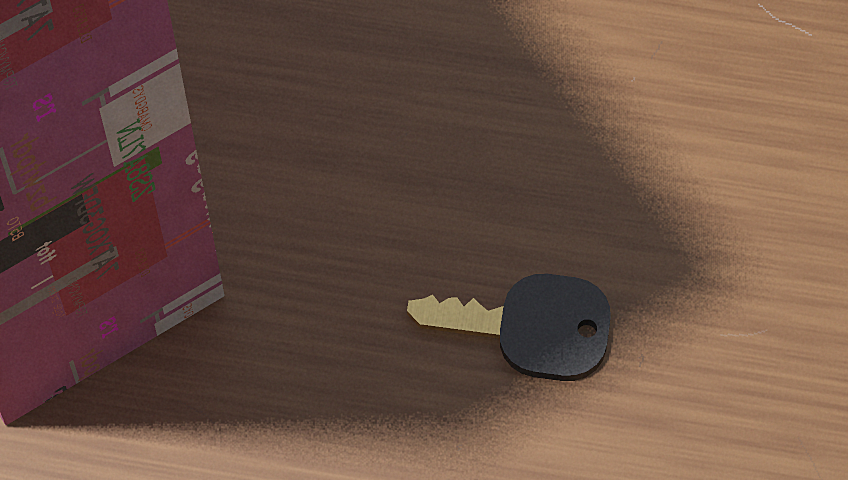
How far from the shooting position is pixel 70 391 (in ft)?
1.867

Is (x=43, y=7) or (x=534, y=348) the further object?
(x=534, y=348)

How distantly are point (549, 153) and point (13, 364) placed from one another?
123mm

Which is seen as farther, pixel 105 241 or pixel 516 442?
pixel 516 442

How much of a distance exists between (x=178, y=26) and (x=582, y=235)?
9.9 centimetres

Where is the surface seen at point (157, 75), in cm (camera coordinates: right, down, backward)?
(-4.6, -2.8, -48.6)

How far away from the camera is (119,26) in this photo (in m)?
0.465

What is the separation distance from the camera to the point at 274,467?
561mm

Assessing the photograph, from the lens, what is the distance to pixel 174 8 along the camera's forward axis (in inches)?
23.88

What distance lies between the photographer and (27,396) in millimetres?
560

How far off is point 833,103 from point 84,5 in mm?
200

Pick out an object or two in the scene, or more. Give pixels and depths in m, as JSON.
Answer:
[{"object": "key", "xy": [532, 324], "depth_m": 0.570}]

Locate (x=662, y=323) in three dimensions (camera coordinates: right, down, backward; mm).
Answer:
(49, 17, -573)

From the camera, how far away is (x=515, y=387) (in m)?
0.568

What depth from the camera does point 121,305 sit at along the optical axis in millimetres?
552

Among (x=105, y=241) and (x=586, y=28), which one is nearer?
(x=105, y=241)

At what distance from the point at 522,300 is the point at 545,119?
1.72 inches

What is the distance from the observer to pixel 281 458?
0.562m
